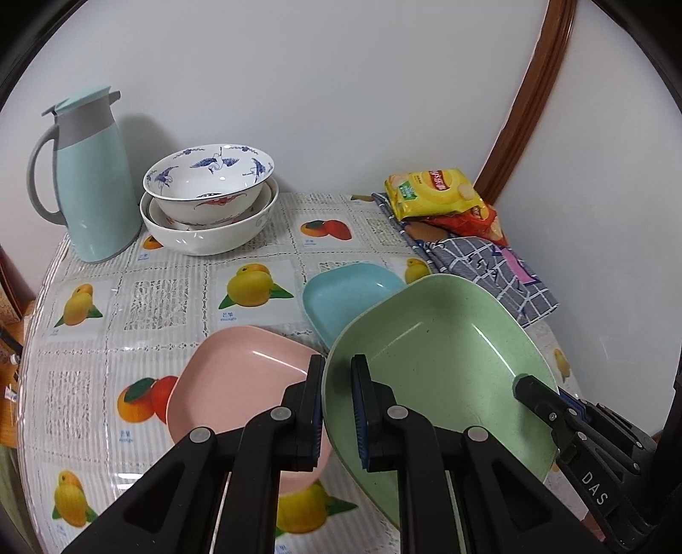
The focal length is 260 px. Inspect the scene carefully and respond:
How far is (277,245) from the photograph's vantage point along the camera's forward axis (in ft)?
1.16

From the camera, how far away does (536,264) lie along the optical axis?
527 mm

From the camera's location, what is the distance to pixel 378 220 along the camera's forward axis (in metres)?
0.47

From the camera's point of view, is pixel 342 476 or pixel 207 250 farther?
pixel 207 250

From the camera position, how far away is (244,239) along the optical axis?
302 millimetres

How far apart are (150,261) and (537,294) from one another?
2.143 feet

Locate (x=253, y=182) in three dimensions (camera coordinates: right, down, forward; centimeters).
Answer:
(-12.1, -16.7, 34.4)

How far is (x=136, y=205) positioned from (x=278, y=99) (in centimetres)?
27.5

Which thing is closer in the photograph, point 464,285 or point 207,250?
point 464,285

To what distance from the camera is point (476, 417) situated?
0.434 feet

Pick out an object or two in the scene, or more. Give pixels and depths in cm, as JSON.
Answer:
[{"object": "blue plate", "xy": [345, 293], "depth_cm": 31.9}, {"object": "pink plate", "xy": [239, 383], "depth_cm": 22.2}, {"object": "table", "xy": [170, 293], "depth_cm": 26.4}, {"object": "green plate", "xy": [434, 362], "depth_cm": 14.8}]

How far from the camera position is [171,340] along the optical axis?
0.23m

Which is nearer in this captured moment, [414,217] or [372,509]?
[372,509]

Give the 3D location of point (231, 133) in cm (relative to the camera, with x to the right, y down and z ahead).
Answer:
(-16.9, -26.3, 33.9)

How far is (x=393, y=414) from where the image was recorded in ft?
0.25

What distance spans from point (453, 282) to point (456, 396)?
0.241ft

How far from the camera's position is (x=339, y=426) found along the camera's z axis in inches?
4.24

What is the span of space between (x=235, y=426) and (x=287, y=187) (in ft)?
1.35
